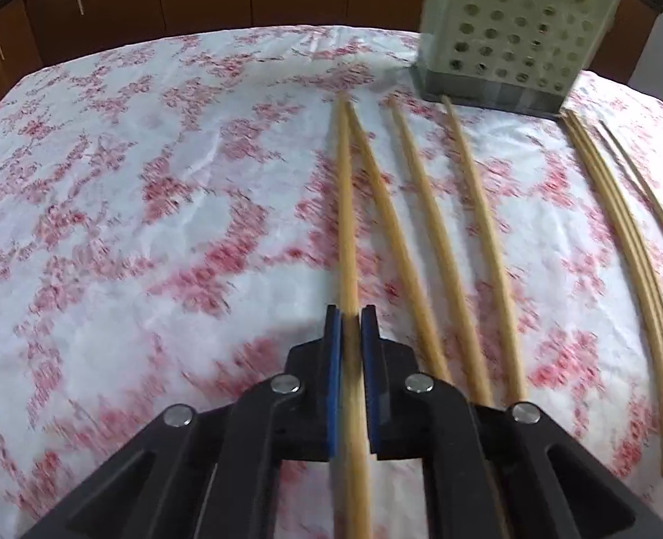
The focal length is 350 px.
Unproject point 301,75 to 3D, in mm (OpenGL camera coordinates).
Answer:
(-23, 140, -223)

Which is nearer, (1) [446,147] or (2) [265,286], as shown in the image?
(2) [265,286]

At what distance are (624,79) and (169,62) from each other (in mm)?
2027

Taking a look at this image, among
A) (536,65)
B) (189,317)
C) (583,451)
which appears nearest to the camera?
(583,451)

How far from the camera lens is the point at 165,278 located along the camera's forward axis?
137mm

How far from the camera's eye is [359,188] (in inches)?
6.53

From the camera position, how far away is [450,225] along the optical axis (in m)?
0.156

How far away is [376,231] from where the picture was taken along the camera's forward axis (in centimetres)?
15.2

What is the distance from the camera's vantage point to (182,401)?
0.112 m

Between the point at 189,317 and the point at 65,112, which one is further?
the point at 65,112

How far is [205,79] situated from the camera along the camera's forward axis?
0.723 ft

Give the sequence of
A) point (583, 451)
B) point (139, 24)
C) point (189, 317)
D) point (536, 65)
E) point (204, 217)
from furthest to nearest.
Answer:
point (139, 24), point (536, 65), point (204, 217), point (189, 317), point (583, 451)

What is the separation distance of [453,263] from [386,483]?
9.2 cm

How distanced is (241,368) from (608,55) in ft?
6.282

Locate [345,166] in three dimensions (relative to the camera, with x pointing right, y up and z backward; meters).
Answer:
(0.007, 0.052, -0.171)

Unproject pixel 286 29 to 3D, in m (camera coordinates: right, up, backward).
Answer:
(-0.046, 0.226, -0.272)

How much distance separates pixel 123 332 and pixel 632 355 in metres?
0.232

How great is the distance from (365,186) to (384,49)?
0.172 m

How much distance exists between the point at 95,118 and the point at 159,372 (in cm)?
20.4

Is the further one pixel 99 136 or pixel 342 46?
pixel 342 46

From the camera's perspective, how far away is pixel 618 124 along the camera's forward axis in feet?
0.758

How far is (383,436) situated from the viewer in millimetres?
71

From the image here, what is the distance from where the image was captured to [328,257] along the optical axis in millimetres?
145
